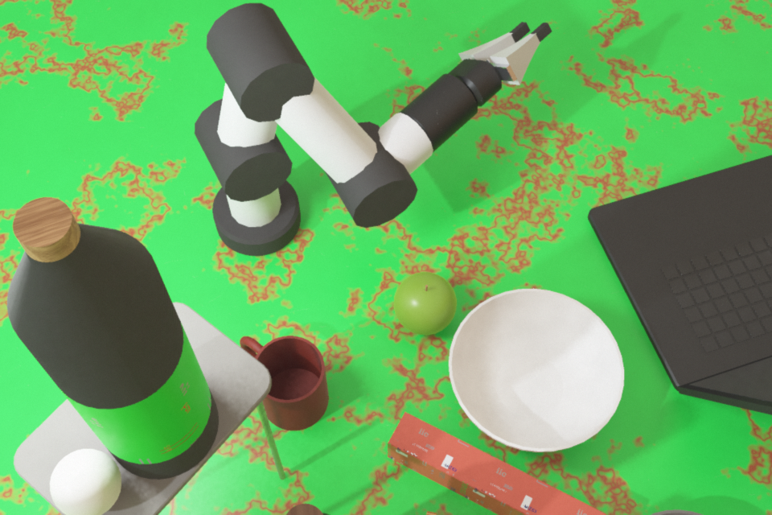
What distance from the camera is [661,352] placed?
1.067 meters

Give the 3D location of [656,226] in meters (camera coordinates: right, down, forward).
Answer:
(0.319, -0.036, 1.145)

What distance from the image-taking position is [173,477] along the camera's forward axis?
74.9 centimetres

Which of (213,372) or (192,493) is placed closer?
(213,372)

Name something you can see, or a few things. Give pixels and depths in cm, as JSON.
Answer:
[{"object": "ball", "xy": [85, 483], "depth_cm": 69.7}, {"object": "mug", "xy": [292, 381], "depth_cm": 105.8}]

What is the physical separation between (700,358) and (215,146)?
57.0 cm

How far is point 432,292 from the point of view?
1.044 metres

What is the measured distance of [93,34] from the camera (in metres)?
1.303

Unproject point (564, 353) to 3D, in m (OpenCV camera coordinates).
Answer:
(0.196, 0.106, 1.069)

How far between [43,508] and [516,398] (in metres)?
0.505

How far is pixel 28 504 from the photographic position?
996 millimetres

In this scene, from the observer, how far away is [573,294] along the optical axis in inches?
43.86

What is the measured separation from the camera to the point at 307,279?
112.3 centimetres

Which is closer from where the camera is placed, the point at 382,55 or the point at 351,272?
the point at 351,272

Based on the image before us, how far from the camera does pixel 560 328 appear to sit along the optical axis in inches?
42.09

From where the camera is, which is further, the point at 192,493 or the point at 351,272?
the point at 351,272

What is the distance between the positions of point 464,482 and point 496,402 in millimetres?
115

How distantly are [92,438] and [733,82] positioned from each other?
3.030 feet
